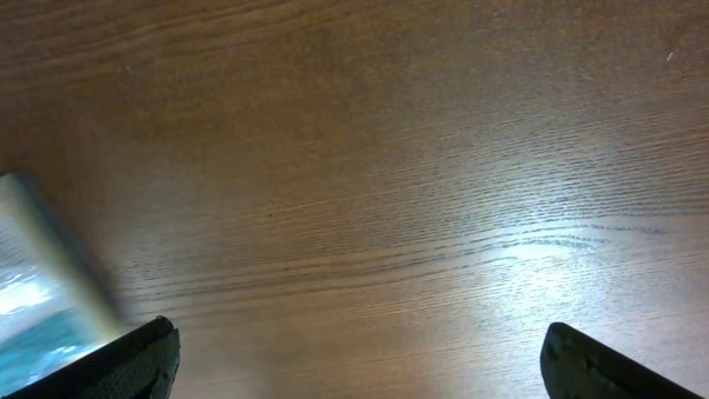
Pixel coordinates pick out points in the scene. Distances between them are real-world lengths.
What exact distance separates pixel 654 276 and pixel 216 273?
1.003 feet

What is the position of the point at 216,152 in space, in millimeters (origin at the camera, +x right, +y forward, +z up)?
(-82, 228, 28)

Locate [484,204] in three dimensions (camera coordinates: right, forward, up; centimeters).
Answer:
(8.3, 24.1, -0.3)

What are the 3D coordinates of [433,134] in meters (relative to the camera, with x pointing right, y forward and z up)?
(0.047, 0.223, 0.038)

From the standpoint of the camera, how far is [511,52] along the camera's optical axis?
205 millimetres

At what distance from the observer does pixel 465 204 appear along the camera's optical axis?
24.1cm

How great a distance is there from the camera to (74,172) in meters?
0.233

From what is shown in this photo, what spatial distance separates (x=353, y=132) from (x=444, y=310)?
0.146m

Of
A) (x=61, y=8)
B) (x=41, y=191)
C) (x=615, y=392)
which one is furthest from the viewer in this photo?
(x=41, y=191)

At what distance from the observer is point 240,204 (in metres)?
0.242

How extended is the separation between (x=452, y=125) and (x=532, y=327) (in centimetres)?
17.0

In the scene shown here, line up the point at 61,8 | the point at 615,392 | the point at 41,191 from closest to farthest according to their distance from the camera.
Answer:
the point at 615,392 → the point at 61,8 → the point at 41,191

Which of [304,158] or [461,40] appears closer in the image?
[461,40]

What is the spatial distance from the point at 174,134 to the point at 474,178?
0.181m

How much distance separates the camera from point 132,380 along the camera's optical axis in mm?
77

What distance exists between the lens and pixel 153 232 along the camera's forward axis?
0.821 ft

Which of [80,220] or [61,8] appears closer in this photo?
[61,8]

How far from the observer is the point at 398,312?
10.88 inches

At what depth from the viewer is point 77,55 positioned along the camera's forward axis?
0.677 ft

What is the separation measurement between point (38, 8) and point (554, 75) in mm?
275

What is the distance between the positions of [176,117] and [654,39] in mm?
267

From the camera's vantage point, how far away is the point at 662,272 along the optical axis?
26.2cm

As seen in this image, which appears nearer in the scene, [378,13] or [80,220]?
[378,13]
